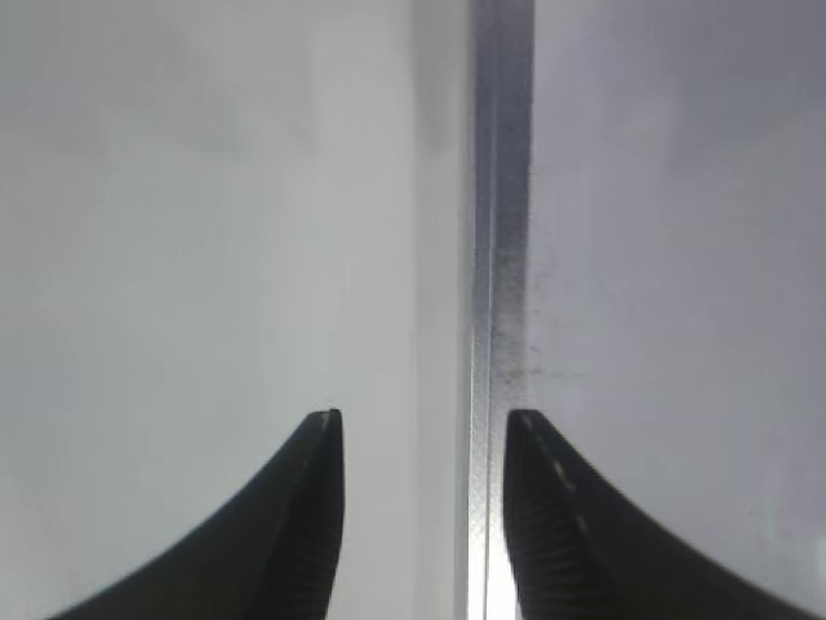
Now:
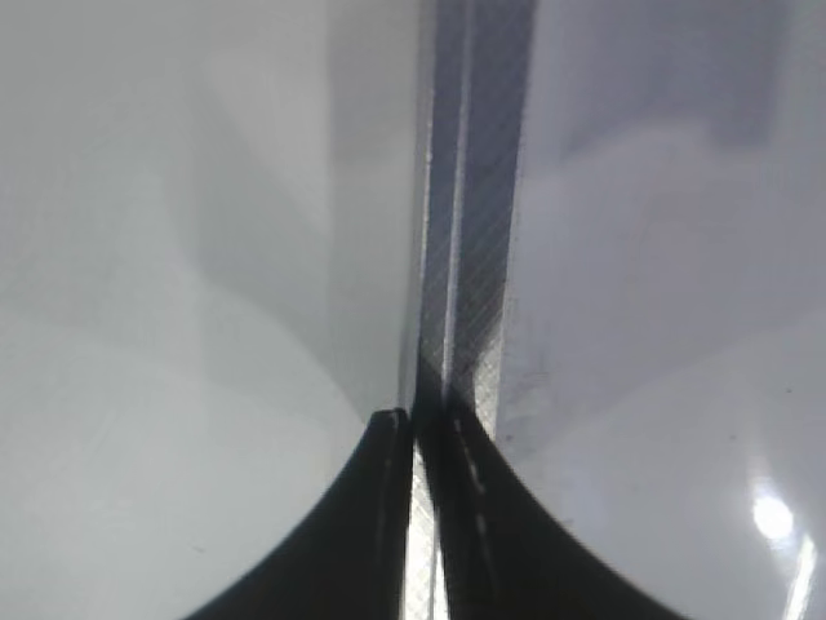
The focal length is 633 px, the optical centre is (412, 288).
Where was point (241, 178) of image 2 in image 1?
[356, 145]
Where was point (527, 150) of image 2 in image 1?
[532, 118]
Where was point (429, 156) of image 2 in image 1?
[470, 125]
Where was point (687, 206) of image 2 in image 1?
[640, 150]
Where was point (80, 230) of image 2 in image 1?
[261, 181]
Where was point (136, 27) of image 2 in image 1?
[298, 59]
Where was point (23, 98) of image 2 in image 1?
[234, 103]
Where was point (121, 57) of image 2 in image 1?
[289, 76]
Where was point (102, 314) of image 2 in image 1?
[272, 235]
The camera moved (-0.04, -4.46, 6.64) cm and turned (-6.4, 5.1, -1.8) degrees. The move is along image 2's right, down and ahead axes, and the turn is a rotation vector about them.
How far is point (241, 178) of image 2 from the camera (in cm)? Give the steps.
Same point in image 1: (356, 145)
Lens distortion: small
Without the rotation = (356, 145) rotated by (6.4, -5.1, 1.8) degrees = (302, 63)
Parallax in y = 63 − 178 = -115 px
Pixels from centre = 63 − 288 = -225 px
Depth = (focal length × move down − pixels from centre × move ahead) ÷ parallax = (633 × (-4.46) − (-225) × 6.64) ÷ (-115) = (-2823.18 − (-1494)) ÷ (-115) = -1329.18 ÷ (-115) = 11.6 cm
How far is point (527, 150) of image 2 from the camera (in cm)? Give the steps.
Same point in image 1: (532, 118)
Lens distortion: small
Without the rotation = (532, 118) rotated by (6.4, -5.1, 1.8) degrees = (484, 45)
Parallax in y = 45 − 150 = -105 px
Pixels from centre = 45 − 288 = -243 px
Depth = (focal length × move down − pixels from centre × move ahead) ÷ parallax = (633 × (-4.46) − (-243) × 6.64) ÷ (-105) = (-2823.18 − (-1613.52)) ÷ (-105) = -1209.66 ÷ (-105) = 11.5 cm
